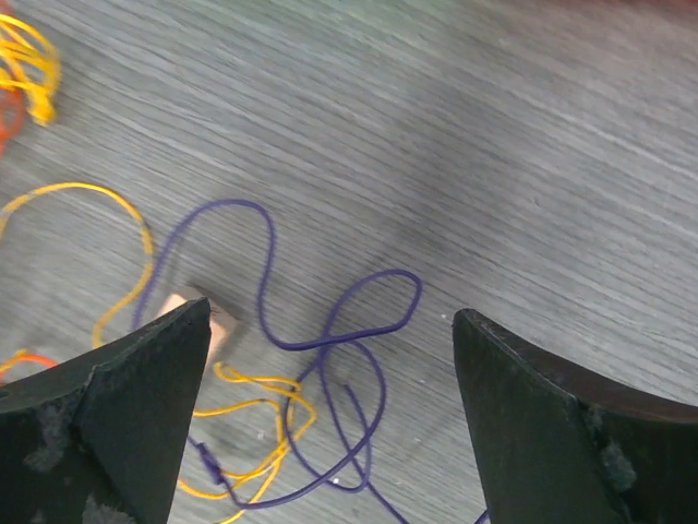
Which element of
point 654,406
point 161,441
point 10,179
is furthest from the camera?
point 10,179

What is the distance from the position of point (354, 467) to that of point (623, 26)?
18.2 cm

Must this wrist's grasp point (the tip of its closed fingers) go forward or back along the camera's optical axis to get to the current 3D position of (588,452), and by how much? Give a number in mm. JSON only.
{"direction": "back", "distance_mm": 78}

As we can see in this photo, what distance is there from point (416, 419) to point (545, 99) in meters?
0.123

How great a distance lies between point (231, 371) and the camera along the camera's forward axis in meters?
0.183

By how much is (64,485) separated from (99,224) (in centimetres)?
13.2

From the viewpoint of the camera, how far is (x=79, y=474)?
75mm

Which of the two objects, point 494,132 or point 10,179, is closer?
point 494,132

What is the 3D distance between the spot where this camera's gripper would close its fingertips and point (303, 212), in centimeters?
4.4

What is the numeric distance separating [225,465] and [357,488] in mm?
54

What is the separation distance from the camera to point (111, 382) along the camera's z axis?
8.6 centimetres

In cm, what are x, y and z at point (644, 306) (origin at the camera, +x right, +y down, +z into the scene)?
(10.3, 1.5, 16.5)

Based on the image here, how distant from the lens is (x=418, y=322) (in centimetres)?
17.4

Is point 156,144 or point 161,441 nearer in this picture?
point 161,441

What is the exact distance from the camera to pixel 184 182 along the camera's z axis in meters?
0.176

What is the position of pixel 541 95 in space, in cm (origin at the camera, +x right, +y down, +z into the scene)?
(6.5, -5.6, 16.0)

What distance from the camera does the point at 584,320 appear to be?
16.8 cm

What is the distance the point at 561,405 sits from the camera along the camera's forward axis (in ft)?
0.262

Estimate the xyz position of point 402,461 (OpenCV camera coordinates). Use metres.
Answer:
(0.021, 0.076, 0.181)

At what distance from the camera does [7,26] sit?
6.67 inches

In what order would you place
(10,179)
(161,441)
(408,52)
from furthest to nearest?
(10,179), (408,52), (161,441)

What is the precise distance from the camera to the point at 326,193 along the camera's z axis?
17.1 cm

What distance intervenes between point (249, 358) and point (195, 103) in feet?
0.321

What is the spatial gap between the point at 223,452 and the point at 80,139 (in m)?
0.135

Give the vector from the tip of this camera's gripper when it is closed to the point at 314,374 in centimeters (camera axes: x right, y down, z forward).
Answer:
(-0.7, 2.6, 3.1)

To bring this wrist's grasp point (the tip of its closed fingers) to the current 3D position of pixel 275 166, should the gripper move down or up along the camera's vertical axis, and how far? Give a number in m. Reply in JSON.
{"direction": "up", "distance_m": 0.052}

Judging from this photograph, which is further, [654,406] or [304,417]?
[304,417]
